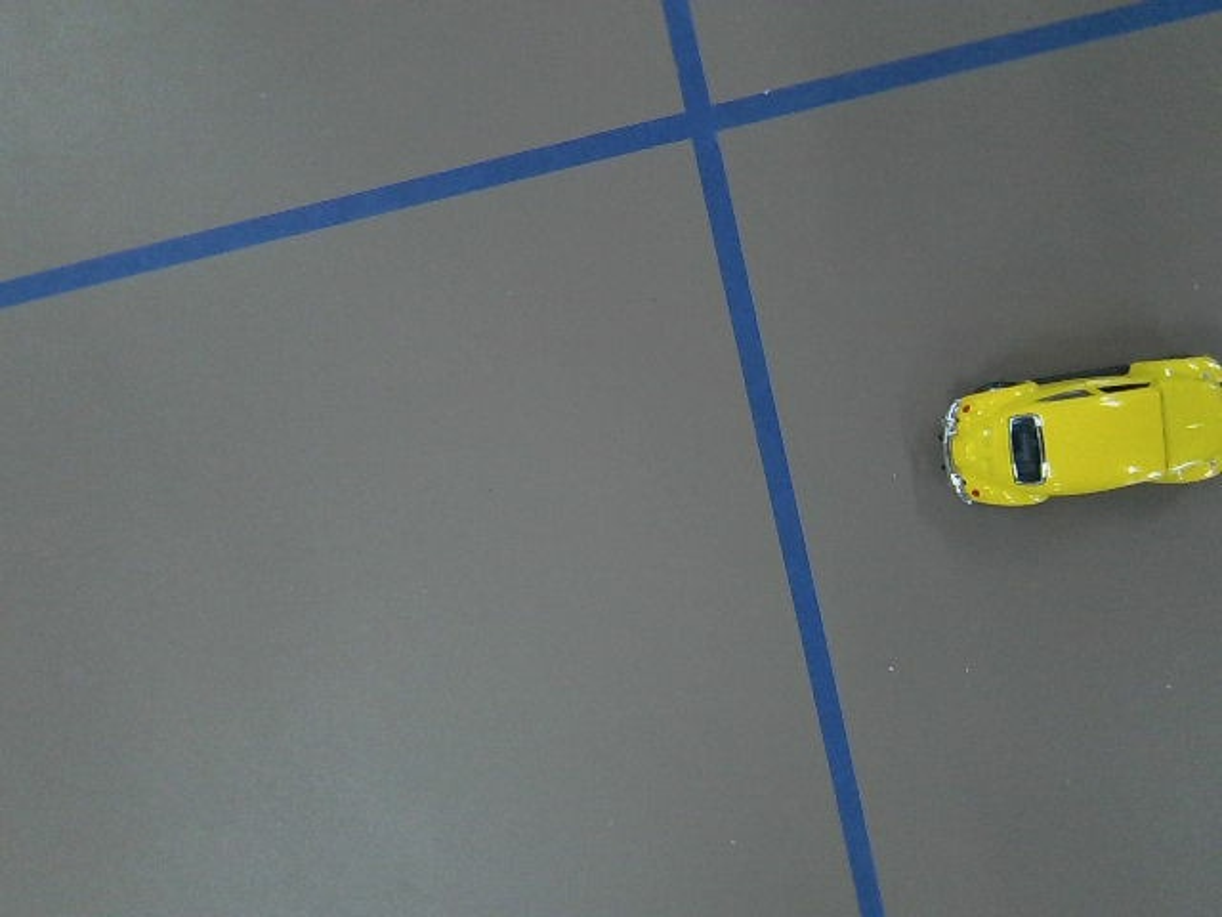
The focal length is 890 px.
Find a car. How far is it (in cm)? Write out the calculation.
Location: (1110, 428)
Edge pixels: (1076, 372), (1093, 491)
Size in pixels = √((1093 − 1076)² + (491 − 372)²) = 120 px
Actual size ≈ 4.7 cm
Distance = focal length × actual size / size in pixels = 890 × 4.7 / 120 = 34.9 cm
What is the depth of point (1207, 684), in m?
0.370
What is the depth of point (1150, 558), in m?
0.365
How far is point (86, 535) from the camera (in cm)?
36.9
